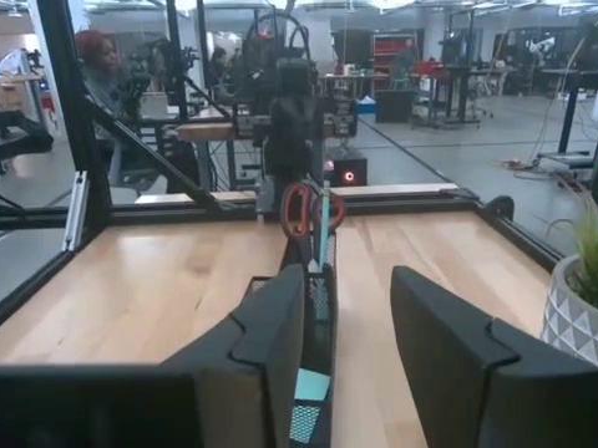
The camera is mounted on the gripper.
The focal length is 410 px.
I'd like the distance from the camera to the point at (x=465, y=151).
436.6 cm.
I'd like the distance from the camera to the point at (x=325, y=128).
61.7 cm.
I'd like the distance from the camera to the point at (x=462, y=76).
450.6 cm.
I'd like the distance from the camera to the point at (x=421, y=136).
446.0 cm.
